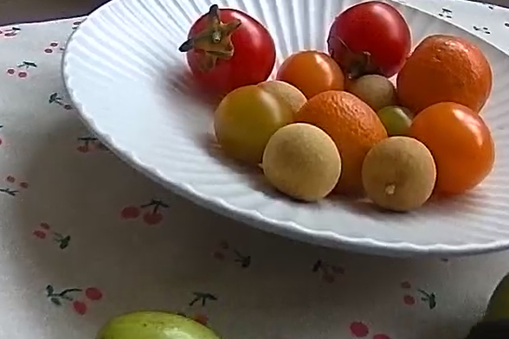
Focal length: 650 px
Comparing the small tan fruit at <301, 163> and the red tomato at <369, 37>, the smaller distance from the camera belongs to the small tan fruit.
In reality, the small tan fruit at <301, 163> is one inch wide.
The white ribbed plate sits ten inches from the camera.
